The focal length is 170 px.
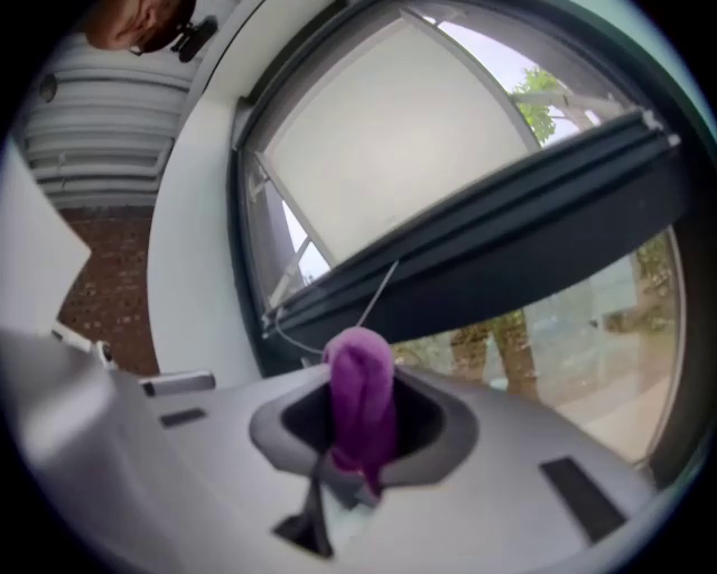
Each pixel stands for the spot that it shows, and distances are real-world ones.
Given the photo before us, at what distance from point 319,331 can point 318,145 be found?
1.970 feet

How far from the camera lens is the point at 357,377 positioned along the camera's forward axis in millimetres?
77

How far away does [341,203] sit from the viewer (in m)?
0.550

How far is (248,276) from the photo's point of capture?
0.419 metres

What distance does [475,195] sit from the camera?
12.3cm

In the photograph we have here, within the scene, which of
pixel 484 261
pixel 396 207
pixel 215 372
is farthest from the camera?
pixel 396 207

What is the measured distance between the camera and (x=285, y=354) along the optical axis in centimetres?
37.2

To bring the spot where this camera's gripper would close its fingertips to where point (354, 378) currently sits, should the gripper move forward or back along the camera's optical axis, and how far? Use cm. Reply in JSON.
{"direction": "back", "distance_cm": 3.0}

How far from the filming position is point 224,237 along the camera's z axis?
1.452 feet

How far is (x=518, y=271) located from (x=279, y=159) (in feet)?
2.660

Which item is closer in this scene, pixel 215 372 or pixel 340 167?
pixel 215 372

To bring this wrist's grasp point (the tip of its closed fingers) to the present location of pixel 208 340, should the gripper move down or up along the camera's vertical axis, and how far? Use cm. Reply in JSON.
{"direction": "down", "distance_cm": 8.7}

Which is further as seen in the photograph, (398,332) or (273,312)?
(273,312)

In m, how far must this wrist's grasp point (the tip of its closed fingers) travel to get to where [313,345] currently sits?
0.207

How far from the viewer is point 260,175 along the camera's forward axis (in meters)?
0.547

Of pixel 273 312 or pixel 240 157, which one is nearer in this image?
pixel 273 312

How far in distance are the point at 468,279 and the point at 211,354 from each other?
533mm

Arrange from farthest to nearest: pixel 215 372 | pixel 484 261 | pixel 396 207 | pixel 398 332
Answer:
pixel 396 207 > pixel 215 372 > pixel 398 332 > pixel 484 261

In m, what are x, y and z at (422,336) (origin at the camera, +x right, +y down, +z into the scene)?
(0.069, 0.060, 0.180)

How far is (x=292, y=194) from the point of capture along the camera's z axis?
608 millimetres

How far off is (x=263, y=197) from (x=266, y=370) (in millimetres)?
581

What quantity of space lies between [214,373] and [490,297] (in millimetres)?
547

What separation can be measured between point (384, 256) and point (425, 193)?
371 mm

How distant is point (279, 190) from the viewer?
59.5cm

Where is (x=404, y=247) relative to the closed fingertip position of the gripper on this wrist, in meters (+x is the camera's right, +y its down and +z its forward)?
(0.051, -0.090, 0.059)

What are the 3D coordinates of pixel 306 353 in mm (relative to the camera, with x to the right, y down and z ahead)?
(-109, 138, 312)

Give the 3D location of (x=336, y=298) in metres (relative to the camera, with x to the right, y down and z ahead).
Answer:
(-0.033, 0.020, 0.225)
